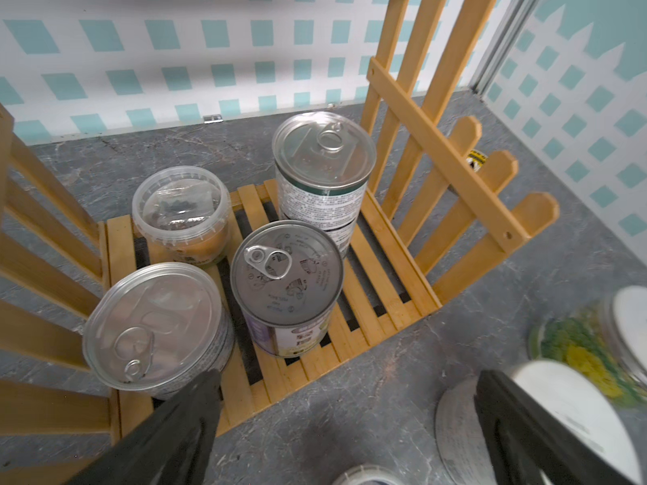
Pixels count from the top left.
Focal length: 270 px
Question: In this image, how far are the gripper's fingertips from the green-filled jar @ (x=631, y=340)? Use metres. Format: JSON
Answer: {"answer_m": 0.252}

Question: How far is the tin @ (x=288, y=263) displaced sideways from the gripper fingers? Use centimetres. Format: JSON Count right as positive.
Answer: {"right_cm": -3.9}

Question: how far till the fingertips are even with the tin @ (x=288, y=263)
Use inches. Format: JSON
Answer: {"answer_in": 3.7}

